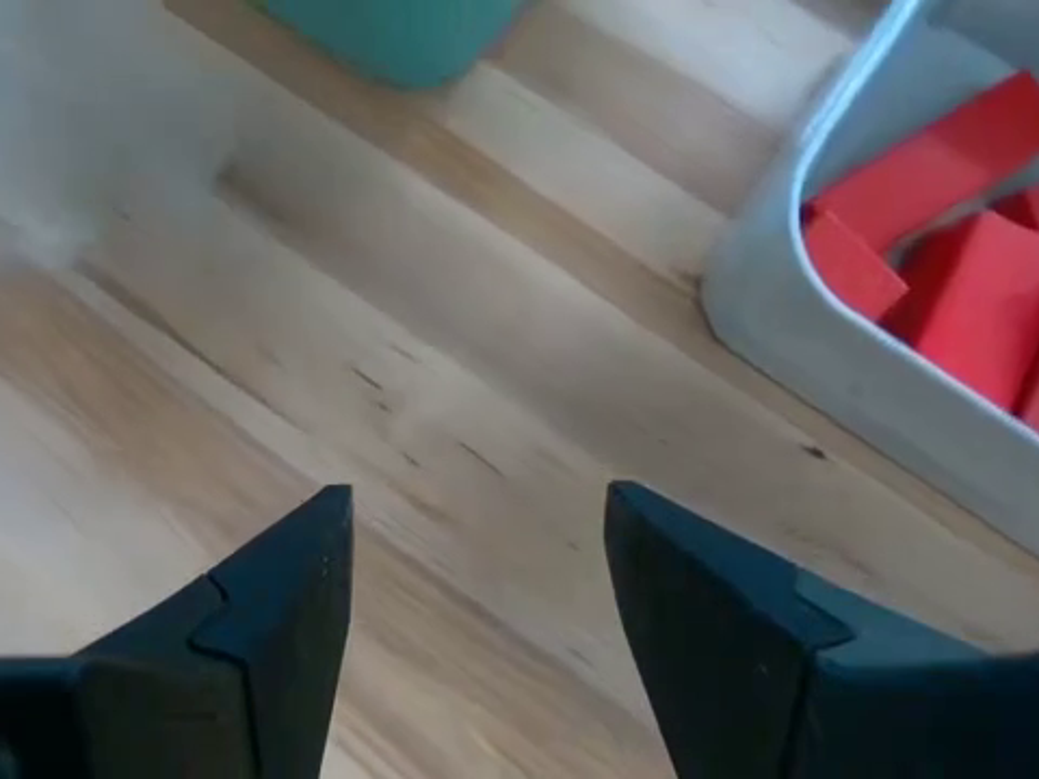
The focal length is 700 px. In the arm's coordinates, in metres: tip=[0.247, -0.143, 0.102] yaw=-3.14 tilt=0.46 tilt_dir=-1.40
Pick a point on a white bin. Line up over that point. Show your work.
White bin: pixel (942, 46)
Going straight down, the gripper lands at: (482, 484)
Offset right in the picture ≈ 0.146 m
Offset up in the picture ≈ 0.140 m
Picture right, in the arm's axes = (cos(yaw), sin(yaw)) = (cos(-3.14), sin(-3.14)) = (-1.000, -0.002)
Picture up, in the arm's axes = (-sin(yaw), cos(yaw)) = (0.002, -1.000)
Move = offset right × picture right + offset up × picture up = 0.146 × (-1.000, -0.002) + 0.140 × (0.002, -1.000) = (-0.146, -0.140) m
Target = tip + move = (0.247, -0.143) + (-0.146, -0.140) = (0.101, -0.283) m
Length of the move = √((-0.146)² + (-0.140)²) = 0.202 m
Lined up already (within 0.02 m)? 0.202 ≥ 0.02, so no
